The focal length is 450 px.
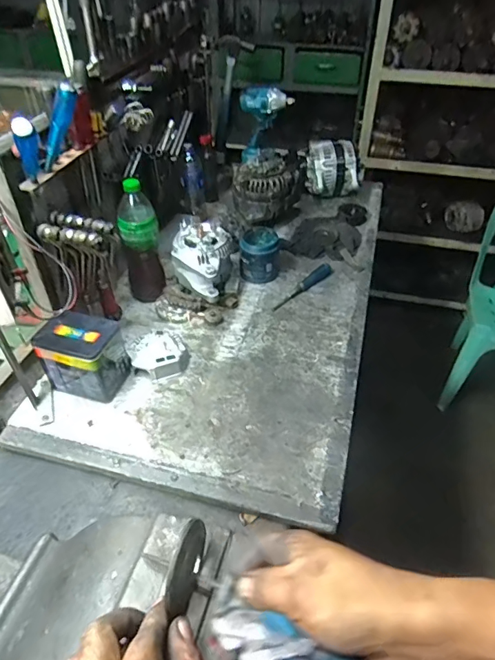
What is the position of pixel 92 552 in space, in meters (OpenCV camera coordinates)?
(-0.146, 0.210, 0.427)

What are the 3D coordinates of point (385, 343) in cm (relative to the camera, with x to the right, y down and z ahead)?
(63.7, 6.2, 209.1)

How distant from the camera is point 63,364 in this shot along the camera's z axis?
2.521ft

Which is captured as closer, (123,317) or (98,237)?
(98,237)

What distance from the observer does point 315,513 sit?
26.96 inches

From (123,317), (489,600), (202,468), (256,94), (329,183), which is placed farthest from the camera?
(329,183)

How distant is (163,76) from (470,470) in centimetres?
184.5

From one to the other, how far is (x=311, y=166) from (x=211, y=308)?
1.992ft

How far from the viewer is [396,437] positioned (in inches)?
80.73

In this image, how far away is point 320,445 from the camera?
76.6 cm

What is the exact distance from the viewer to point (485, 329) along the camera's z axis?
1698 mm

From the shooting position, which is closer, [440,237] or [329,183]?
[329,183]

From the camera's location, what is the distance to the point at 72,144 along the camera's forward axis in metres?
0.769

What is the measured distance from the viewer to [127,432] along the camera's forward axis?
2.574 ft

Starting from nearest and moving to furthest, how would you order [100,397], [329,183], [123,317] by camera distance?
[100,397] < [123,317] < [329,183]

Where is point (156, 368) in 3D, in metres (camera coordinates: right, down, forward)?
(-0.172, 0.074, 0.857)

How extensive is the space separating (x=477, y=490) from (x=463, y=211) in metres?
1.206

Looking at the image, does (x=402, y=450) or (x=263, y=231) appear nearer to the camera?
(x=263, y=231)

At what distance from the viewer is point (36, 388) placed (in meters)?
0.839

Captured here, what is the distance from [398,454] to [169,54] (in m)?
1.778

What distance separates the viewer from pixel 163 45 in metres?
1.052

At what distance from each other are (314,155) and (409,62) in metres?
0.626

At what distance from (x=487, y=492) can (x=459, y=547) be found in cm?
25.1
